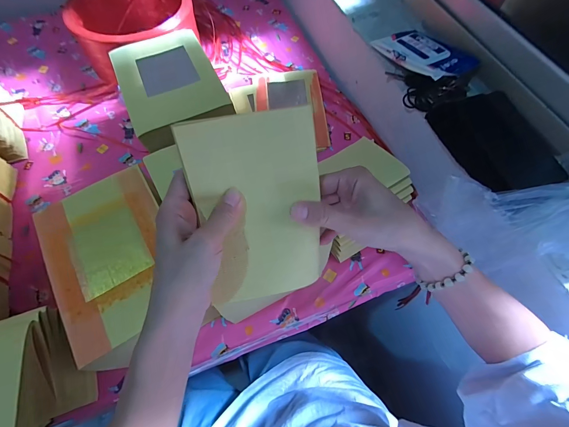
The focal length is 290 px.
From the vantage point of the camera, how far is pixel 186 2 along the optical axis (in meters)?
0.631

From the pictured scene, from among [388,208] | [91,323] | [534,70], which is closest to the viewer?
[388,208]

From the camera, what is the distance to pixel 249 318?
45.9cm

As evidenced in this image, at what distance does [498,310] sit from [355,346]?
87.4 centimetres

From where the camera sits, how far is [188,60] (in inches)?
20.15

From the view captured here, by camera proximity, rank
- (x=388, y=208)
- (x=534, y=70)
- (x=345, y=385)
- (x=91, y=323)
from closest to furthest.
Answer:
(x=388, y=208) < (x=91, y=323) < (x=534, y=70) < (x=345, y=385)

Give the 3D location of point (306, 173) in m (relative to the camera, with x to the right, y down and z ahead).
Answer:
(0.020, -0.037, 0.265)

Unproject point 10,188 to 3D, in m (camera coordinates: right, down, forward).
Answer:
(-0.515, -0.047, 0.539)

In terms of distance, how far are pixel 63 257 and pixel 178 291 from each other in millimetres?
269

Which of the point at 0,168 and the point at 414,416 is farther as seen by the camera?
the point at 414,416

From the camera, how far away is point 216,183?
9.80 inches

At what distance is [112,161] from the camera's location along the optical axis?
58.9 centimetres

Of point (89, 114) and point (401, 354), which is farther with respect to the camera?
point (401, 354)

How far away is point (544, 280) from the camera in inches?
14.69

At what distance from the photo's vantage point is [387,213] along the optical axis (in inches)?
9.81

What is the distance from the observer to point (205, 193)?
0.248m

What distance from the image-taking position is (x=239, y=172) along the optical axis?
253mm

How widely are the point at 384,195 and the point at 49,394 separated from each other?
442 millimetres

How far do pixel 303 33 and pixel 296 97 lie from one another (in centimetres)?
23.7

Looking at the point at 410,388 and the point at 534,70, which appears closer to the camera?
the point at 534,70

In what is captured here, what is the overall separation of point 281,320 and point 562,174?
0.459 m

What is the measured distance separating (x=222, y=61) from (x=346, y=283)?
612 millimetres

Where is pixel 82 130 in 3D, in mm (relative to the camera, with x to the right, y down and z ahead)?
(-432, -177, 613)
